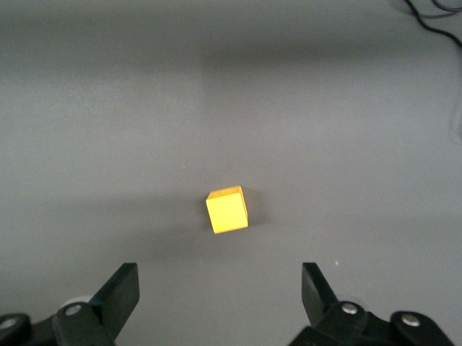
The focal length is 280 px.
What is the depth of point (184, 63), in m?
0.410
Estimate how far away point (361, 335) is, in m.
0.092
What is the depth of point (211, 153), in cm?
42.8
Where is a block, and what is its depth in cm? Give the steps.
Location: (227, 210)
Edges: (208, 214), (246, 205)
Apparent size = √((246 − 208)² + (214 − 205)²) = 39 px
Physical size ≈ 5.4 cm
Distance from the camera = focal length × physical size ÷ apparent size = 280 × 5.4 ÷ 39 = 38.8 cm
